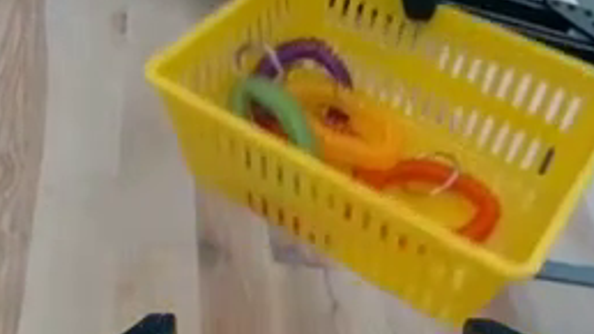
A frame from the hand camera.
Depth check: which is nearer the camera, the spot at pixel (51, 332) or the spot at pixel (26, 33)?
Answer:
The spot at pixel (51, 332).
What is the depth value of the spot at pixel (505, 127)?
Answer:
About 31.0cm.
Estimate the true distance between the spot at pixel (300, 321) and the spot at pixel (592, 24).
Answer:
About 52.4cm.
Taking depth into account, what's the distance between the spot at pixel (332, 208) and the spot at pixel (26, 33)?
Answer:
About 30.7cm.
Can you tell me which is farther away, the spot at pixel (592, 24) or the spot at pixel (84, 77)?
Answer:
The spot at pixel (592, 24).
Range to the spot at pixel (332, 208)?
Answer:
About 25.2cm.
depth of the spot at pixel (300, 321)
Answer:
About 39.6cm.
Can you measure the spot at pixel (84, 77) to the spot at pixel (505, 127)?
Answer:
About 27.3cm.
